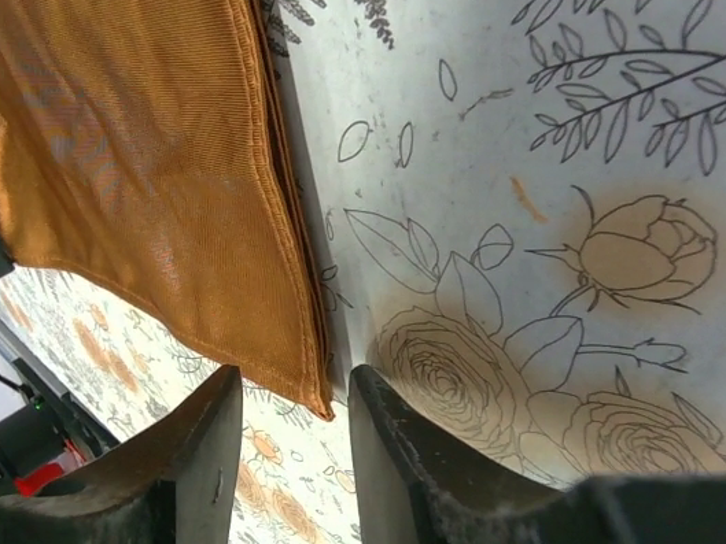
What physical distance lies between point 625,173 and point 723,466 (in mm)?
50

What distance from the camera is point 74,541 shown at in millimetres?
43

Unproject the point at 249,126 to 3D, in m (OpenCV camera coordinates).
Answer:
(-0.027, -0.034, 0.137)

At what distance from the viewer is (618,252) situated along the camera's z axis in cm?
9.3

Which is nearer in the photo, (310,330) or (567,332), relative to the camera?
(567,332)

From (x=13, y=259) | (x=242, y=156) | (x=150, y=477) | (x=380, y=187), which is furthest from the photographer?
(x=13, y=259)

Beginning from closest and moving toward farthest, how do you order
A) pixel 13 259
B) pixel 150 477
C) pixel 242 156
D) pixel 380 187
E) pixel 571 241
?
pixel 150 477 < pixel 571 241 < pixel 380 187 < pixel 242 156 < pixel 13 259

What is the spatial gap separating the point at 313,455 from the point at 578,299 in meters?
0.127

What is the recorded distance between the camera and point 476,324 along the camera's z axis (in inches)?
4.70

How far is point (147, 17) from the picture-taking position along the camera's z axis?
14.2 cm

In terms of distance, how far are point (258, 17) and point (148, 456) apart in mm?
86

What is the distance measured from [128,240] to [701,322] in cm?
18.8

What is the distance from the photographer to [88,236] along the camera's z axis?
246 mm

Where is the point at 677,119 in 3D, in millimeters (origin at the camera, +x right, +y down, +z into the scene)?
(39, -19, 79)

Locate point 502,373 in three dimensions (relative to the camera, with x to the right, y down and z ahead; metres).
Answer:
(0.027, 0.020, 0.121)

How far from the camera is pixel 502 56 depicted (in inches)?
3.57

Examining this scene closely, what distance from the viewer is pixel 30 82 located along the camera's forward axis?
0.687 feet

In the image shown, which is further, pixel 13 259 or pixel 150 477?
pixel 13 259

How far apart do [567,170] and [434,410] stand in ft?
0.231

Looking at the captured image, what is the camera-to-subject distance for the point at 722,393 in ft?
0.303

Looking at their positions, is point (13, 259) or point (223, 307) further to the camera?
point (13, 259)

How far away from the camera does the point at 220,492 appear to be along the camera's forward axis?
0.105m

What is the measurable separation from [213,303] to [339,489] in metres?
0.077
